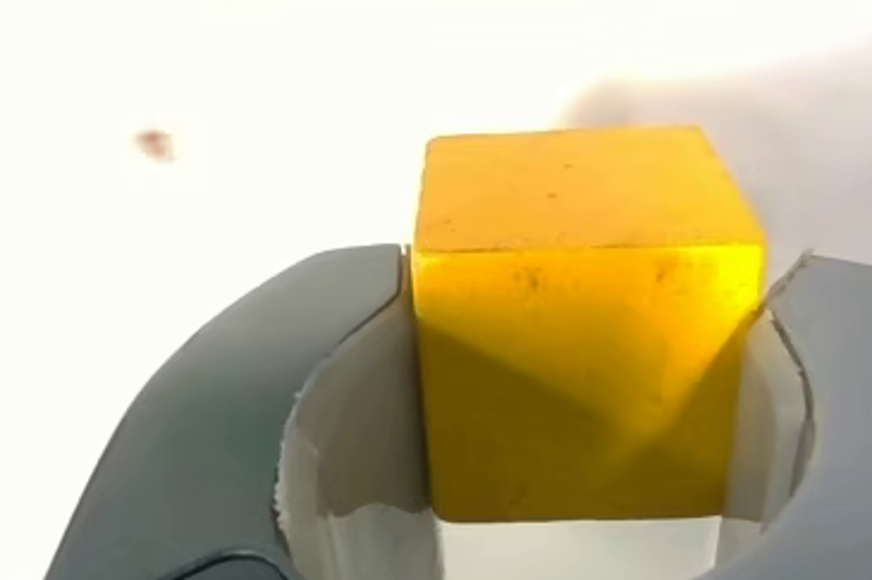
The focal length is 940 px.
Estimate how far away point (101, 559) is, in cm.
7.6
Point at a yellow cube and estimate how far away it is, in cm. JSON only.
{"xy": [584, 316], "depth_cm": 10.1}
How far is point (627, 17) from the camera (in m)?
0.178
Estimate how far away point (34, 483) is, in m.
0.257
